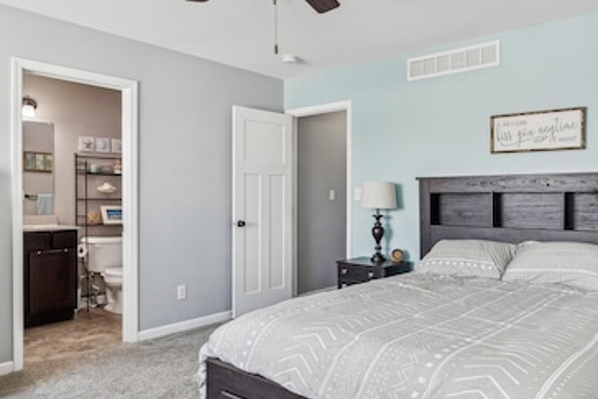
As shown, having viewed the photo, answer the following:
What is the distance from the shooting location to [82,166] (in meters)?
5.61

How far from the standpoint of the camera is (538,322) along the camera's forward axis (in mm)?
2126

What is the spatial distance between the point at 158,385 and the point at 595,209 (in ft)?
10.6

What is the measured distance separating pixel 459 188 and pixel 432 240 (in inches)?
19.4

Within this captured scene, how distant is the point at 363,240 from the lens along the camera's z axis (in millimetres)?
4734

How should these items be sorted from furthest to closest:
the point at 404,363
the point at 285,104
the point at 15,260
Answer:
the point at 285,104, the point at 15,260, the point at 404,363

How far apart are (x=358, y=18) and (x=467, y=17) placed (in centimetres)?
78

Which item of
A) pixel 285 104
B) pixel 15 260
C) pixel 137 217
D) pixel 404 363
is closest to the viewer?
pixel 404 363

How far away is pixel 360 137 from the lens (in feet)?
15.6

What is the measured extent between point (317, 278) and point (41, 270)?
2.96 m

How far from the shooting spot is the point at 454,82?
4.07m

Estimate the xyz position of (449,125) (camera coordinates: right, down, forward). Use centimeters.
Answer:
(128, -63, 410)

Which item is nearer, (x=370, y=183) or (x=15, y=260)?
(x=15, y=260)

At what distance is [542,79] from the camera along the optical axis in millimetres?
3584

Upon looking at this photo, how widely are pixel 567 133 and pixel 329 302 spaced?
2.28 m

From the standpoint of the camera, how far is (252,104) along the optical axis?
16.6 feet

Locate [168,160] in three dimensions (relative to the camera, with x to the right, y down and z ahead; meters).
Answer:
(-1.14, -0.35, 4.38)

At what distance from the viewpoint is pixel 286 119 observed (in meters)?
5.26

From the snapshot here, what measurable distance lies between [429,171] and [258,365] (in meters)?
2.67

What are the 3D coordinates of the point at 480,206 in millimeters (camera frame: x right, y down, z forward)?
(1477, 53, 3922)

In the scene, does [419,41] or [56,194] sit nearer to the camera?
[419,41]

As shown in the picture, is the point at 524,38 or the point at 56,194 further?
the point at 56,194

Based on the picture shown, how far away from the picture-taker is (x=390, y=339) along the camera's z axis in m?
1.90
